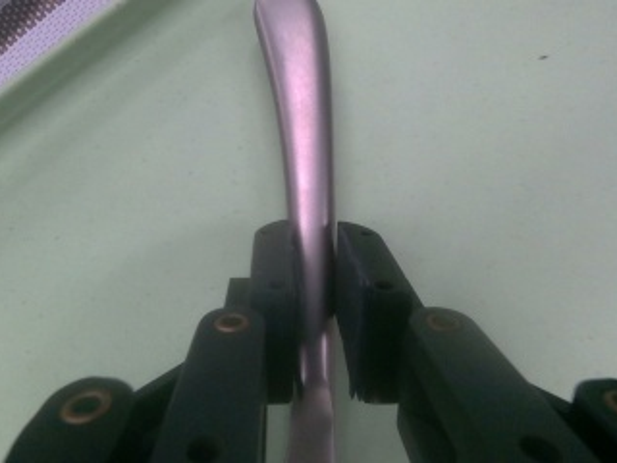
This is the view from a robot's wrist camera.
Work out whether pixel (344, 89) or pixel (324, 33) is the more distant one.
Pixel (344, 89).
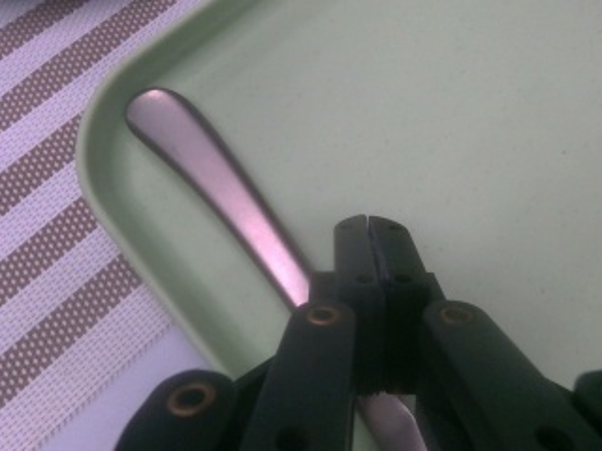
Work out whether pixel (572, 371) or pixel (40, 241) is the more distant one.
Pixel (40, 241).
